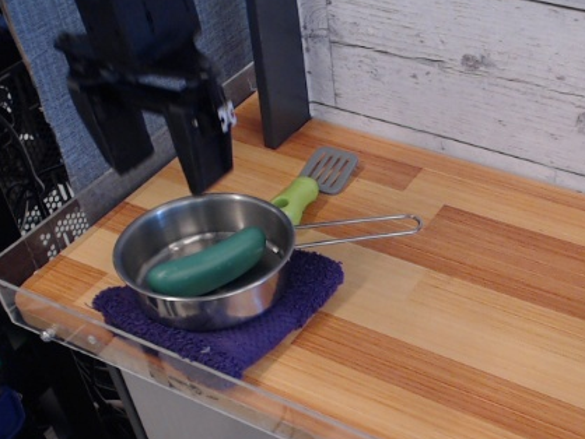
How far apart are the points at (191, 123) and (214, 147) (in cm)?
3.1
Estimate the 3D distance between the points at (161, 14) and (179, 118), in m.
0.049
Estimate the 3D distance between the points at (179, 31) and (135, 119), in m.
0.064
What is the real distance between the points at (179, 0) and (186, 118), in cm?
5.8
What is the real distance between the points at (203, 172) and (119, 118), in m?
0.066
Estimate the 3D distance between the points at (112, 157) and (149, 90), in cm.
4.9
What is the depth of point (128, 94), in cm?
41.3
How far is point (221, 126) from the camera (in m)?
0.394
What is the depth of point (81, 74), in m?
0.421
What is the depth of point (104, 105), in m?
0.427
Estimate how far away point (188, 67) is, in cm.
38.3
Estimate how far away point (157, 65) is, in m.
0.388
